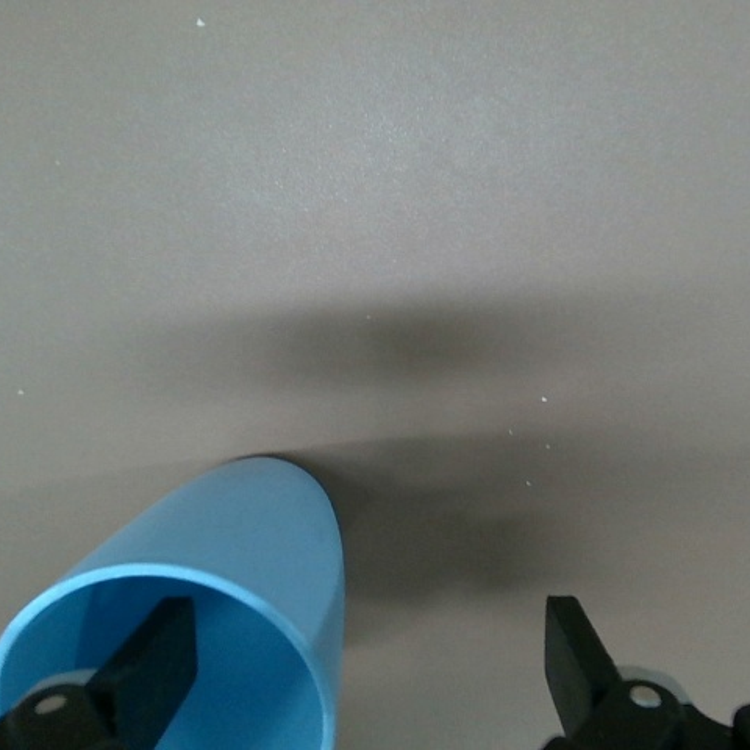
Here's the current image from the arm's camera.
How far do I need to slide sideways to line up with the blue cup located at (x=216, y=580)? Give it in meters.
0.031 meters to the left
